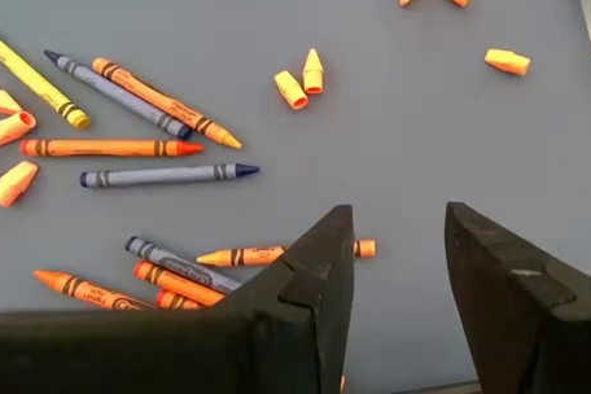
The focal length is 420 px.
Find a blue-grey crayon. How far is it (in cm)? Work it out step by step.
Position in the image: (79, 70)
Edge pixels: (44, 50), (188, 136)
Apparent size = √((188 − 44)² + (136 − 50)²) = 168 px
Real size ≈ 9.5 cm
Depth = focal length × real size ÷ apparent size = 420 × 9.5 ÷ 168 = 23.8 cm
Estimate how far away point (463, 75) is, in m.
0.249
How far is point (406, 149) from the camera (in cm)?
23.8
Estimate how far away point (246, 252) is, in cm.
21.7
